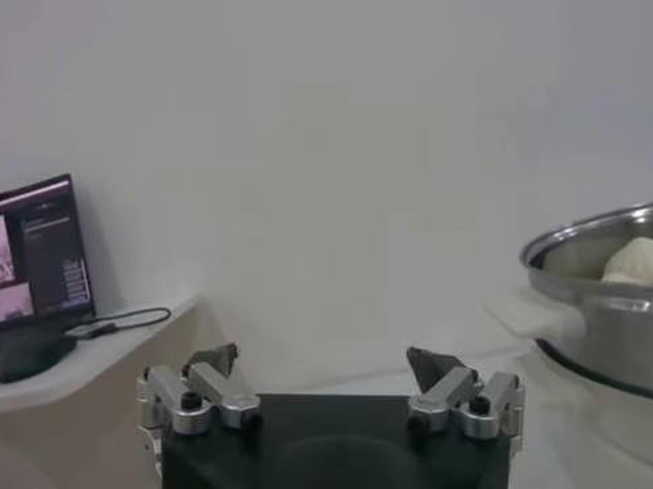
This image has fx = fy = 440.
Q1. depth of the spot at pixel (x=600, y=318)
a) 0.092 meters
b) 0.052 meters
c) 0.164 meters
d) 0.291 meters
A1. d

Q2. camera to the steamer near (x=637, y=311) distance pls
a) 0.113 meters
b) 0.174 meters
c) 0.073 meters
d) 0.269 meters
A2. d

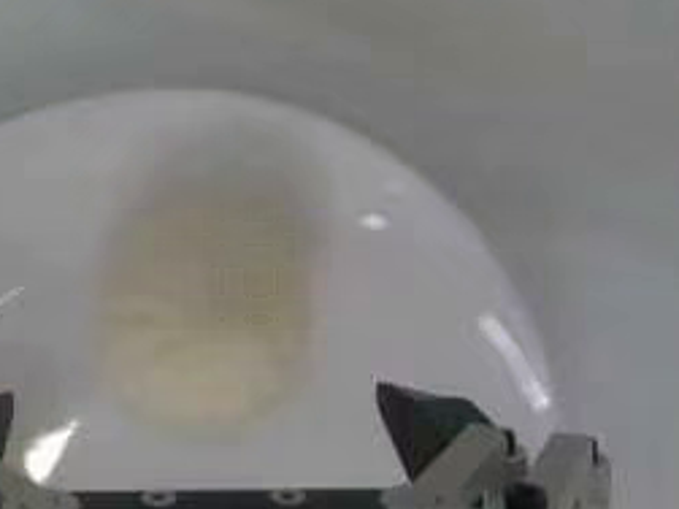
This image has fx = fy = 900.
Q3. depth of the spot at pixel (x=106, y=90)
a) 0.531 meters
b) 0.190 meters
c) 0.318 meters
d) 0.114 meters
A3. c

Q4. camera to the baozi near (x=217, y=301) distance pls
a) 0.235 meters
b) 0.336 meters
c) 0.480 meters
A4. b

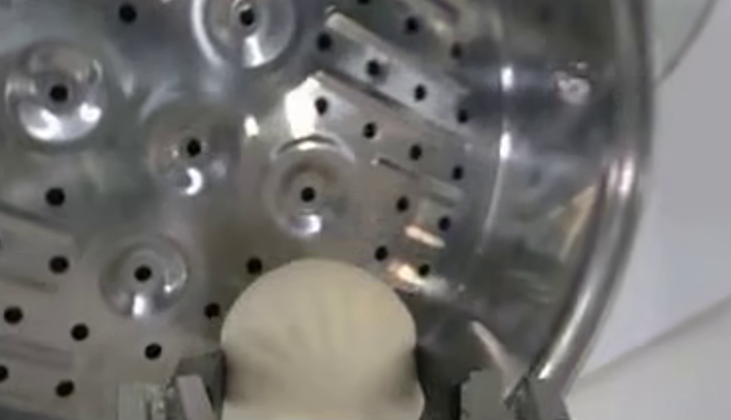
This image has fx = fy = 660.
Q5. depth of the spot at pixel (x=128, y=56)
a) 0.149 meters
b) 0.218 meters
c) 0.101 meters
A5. b

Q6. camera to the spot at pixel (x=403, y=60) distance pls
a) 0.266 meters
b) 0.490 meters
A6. a

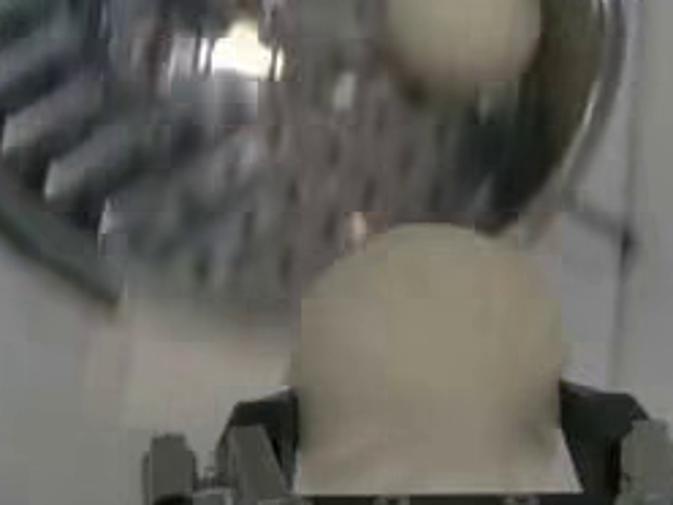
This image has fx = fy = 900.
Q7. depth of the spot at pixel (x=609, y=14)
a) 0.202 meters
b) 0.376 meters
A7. b

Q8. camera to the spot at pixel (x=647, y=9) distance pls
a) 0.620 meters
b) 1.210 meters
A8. a

